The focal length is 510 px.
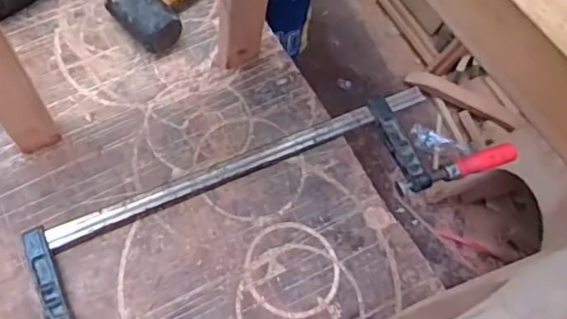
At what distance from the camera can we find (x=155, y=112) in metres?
0.718

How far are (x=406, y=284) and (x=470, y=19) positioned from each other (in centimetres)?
40.9

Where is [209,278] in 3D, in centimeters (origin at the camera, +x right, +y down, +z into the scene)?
(-9.3, 14.8, 64.1)

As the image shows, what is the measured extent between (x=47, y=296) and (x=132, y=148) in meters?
0.222

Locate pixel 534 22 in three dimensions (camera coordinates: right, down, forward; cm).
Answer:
(13.4, -7.5, 30.6)

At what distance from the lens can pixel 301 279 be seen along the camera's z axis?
2.149 ft

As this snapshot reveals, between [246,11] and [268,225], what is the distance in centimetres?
27.8

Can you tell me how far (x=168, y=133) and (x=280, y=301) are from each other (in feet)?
0.880

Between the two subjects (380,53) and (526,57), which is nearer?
(526,57)

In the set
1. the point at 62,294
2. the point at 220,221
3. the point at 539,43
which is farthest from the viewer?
the point at 220,221

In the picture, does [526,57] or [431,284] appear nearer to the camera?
[526,57]

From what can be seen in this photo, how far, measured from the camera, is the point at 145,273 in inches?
24.79

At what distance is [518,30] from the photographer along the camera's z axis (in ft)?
1.039

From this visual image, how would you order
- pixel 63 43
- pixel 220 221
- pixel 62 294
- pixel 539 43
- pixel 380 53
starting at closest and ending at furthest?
pixel 539 43 → pixel 62 294 → pixel 220 221 → pixel 63 43 → pixel 380 53

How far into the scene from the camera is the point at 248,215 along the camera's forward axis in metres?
0.678

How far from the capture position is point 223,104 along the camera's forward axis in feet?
2.428

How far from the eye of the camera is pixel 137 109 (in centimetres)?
71.6

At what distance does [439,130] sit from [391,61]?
281 millimetres

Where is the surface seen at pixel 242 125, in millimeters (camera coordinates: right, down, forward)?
(-60, -48, 730)

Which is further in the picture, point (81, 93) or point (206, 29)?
point (206, 29)

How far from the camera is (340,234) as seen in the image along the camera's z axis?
27.06 inches

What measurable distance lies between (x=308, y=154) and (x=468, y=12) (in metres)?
0.401

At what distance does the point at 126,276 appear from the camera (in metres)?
0.623
